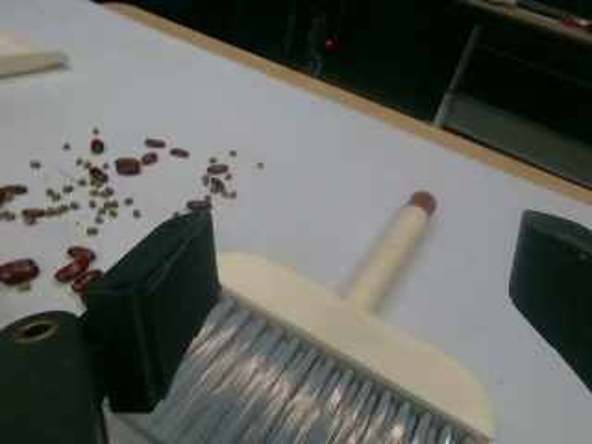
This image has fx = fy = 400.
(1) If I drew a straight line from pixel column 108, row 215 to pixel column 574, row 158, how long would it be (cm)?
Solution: 176.5
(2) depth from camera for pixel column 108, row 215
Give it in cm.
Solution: 26.4
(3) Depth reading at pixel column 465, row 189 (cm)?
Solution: 37.1
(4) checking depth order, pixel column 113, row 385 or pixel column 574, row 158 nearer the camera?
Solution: pixel column 113, row 385
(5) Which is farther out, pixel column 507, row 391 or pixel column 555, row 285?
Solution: pixel column 507, row 391
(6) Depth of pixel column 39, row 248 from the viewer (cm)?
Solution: 23.4
